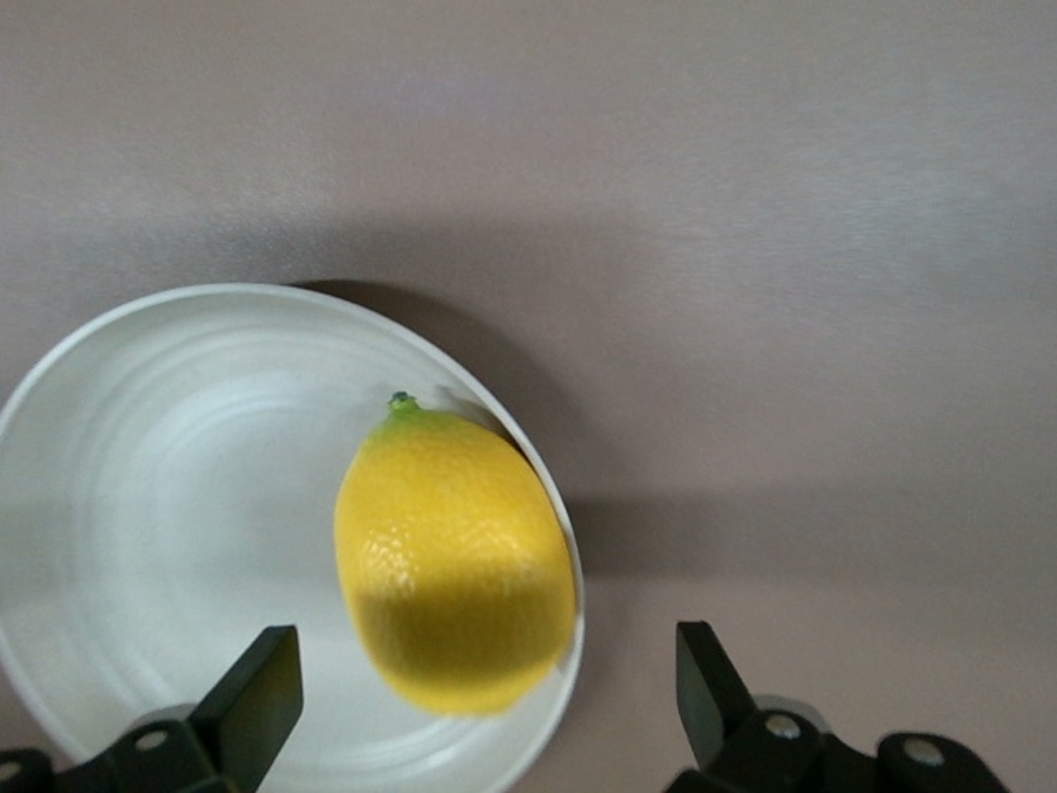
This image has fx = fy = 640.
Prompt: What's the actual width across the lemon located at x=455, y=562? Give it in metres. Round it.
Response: 0.06 metres

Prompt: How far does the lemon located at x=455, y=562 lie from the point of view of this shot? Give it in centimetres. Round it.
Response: 16 centimetres

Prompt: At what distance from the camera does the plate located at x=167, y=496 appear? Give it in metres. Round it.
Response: 0.22 metres

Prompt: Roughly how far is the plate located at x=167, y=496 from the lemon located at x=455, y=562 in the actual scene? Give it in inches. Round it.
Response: 5 inches

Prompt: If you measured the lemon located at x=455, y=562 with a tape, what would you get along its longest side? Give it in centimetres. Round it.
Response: 9 centimetres

